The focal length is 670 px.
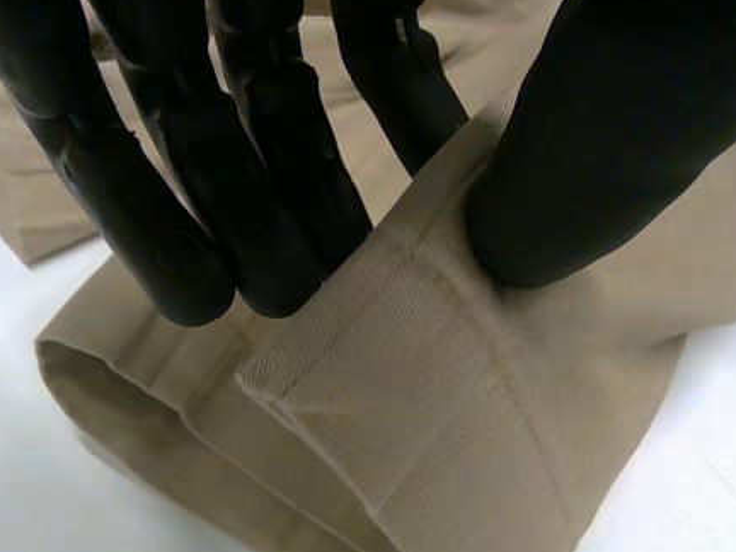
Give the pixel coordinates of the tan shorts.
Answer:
[437,423]

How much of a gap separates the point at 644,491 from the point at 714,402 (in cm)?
3.4

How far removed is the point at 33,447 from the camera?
220 millimetres

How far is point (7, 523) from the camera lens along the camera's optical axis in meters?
0.204

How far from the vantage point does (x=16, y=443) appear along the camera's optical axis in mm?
222

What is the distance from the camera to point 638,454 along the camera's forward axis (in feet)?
0.601

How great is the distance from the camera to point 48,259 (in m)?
0.274

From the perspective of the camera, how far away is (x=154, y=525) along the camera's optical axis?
197 mm

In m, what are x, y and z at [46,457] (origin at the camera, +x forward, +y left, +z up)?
(0.217, 0.108, -0.061)

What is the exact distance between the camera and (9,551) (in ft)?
0.650

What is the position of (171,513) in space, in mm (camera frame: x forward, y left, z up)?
(199, 60, -73)

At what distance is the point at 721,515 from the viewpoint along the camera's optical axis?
173 millimetres
